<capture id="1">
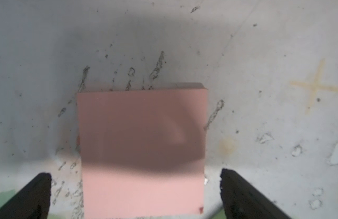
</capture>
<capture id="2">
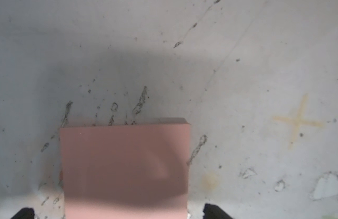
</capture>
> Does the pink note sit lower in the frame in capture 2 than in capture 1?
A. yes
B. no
A
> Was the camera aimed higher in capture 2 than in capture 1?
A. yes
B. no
A
